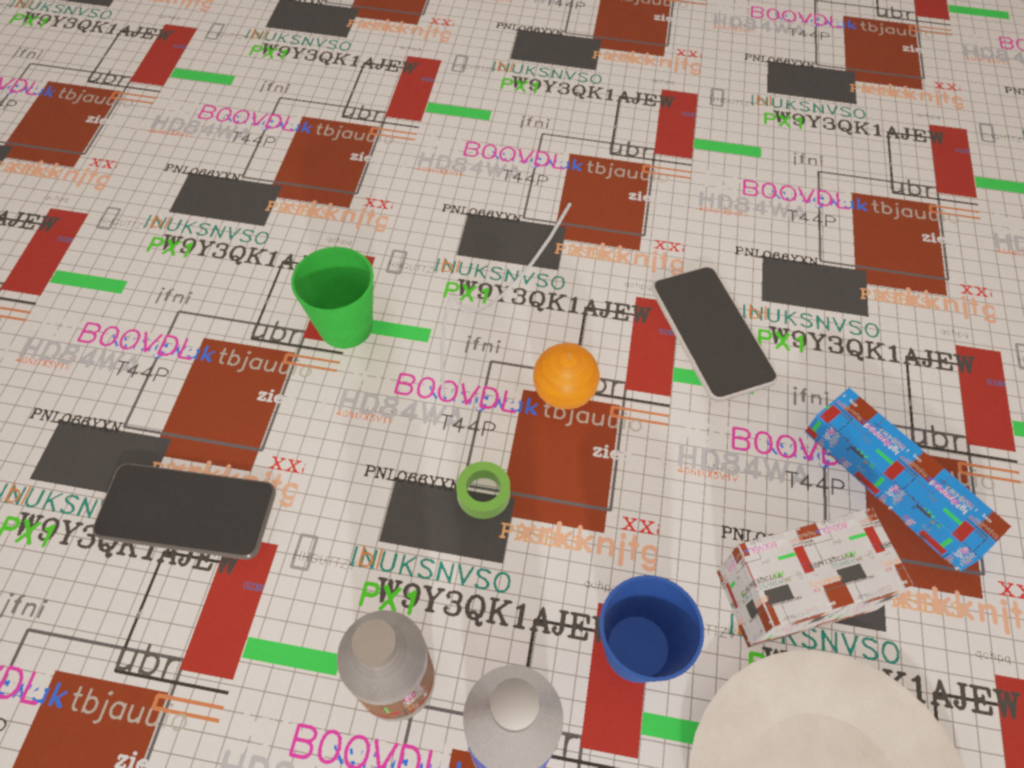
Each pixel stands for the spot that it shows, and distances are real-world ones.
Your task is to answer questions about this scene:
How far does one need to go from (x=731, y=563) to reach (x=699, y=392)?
198 mm

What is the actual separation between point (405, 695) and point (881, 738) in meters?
0.388

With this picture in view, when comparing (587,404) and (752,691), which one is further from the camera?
(587,404)

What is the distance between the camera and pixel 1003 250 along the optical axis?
92.2 centimetres

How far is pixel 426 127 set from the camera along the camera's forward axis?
39.72 inches

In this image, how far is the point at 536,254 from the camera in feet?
2.969

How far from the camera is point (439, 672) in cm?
68.0

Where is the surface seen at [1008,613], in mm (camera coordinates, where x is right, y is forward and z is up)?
(439, 713, -203)

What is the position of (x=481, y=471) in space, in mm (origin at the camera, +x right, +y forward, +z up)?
(-29, 756, -82)

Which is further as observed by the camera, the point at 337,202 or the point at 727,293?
the point at 337,202

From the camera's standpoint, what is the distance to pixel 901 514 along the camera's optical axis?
2.460 ft

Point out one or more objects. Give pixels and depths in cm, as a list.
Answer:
- phone (185, 511): 74.0 cm

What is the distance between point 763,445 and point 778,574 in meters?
0.173

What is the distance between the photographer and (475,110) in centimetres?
102.6

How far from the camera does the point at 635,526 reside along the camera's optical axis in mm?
748

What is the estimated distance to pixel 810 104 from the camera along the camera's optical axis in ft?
3.414

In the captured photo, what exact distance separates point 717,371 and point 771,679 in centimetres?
30.2

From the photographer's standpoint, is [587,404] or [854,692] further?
[587,404]
